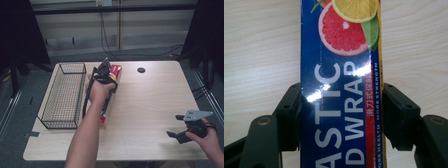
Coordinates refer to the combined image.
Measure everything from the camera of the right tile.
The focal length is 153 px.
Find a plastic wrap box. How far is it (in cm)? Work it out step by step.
Position in the image: (342, 87)
Endpoints: (301, 85), (382, 82)
Size in pixels = sqrt((382 - 301)**2 + (85 - 82)**2) = 81 px
Actual size ~ 4.6 cm
Depth = focal length * actual size / size in pixels = 153 * 4.6 / 81 = 8.7 cm
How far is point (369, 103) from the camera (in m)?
0.08
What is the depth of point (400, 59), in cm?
24.1
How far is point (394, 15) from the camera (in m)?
0.24
